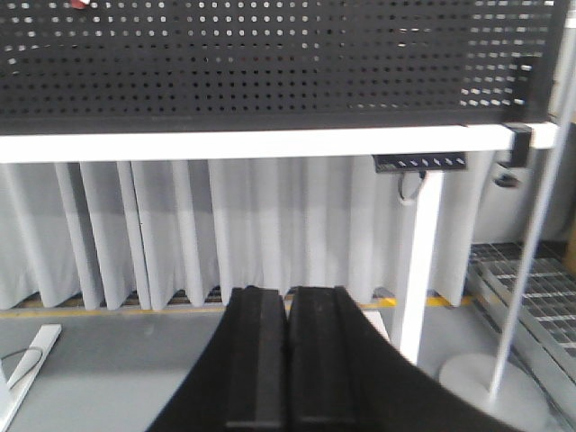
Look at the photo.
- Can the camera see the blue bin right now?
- no
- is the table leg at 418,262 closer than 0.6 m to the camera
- no
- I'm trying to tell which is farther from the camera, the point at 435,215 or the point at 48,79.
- the point at 435,215
